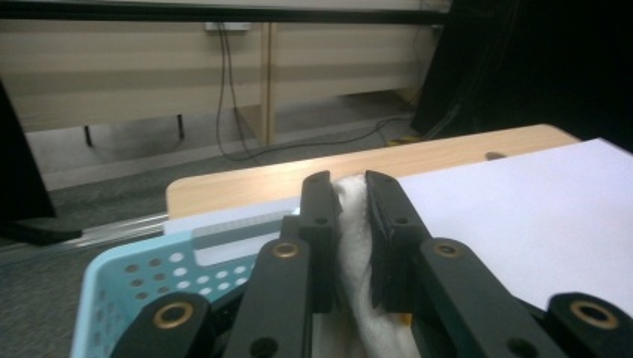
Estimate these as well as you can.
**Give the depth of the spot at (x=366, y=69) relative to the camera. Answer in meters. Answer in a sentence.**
In camera coordinates, the spot at (x=366, y=69) has a depth of 1.679 m.

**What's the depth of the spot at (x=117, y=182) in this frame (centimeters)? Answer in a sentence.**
Relative to the camera, the spot at (x=117, y=182) sits at a depth of 131.0 cm.

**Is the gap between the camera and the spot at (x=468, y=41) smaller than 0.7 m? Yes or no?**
no

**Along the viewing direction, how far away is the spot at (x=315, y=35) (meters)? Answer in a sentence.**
Relative to the camera, the spot at (x=315, y=35) sits at a depth of 1.434 m.

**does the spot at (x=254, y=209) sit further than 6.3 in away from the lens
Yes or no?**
yes

